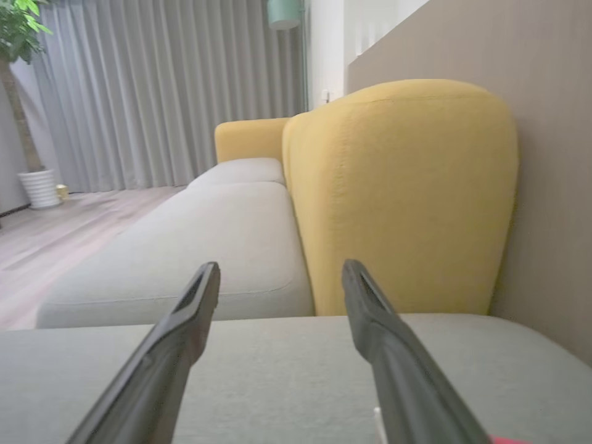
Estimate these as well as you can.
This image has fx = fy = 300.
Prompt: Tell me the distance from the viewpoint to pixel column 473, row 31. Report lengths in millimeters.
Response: About 610mm

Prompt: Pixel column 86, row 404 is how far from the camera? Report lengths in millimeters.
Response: About 264mm

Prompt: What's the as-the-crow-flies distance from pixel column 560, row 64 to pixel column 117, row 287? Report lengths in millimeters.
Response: About 792mm

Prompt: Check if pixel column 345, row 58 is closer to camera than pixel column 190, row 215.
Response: No

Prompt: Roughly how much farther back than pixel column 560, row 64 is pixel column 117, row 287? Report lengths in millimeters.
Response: About 141mm

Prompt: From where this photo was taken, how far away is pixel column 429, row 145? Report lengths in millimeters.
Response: About 445mm

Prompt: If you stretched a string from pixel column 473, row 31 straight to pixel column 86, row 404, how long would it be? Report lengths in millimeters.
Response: About 833mm

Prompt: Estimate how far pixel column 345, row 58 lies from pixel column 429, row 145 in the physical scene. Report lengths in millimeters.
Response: About 1408mm

